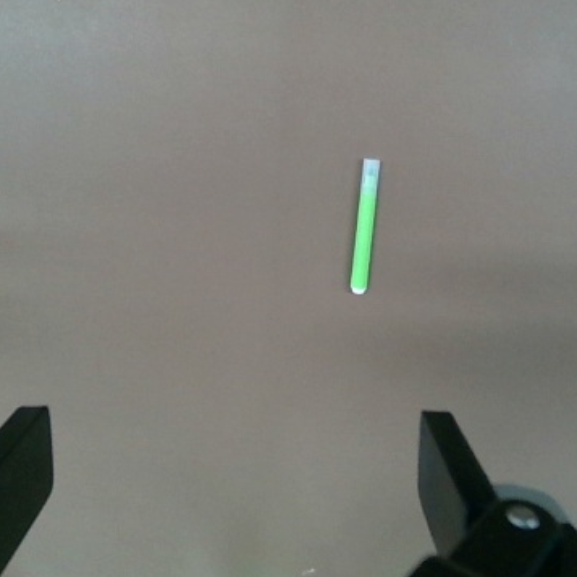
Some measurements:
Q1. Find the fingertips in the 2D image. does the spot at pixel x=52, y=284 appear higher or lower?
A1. Higher

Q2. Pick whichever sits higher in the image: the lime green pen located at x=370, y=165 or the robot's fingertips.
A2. The lime green pen located at x=370, y=165

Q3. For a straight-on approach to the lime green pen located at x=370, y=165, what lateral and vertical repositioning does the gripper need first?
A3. Right 9.7 cm; up 3.9 cm

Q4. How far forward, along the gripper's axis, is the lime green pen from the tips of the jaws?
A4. 43.3 cm

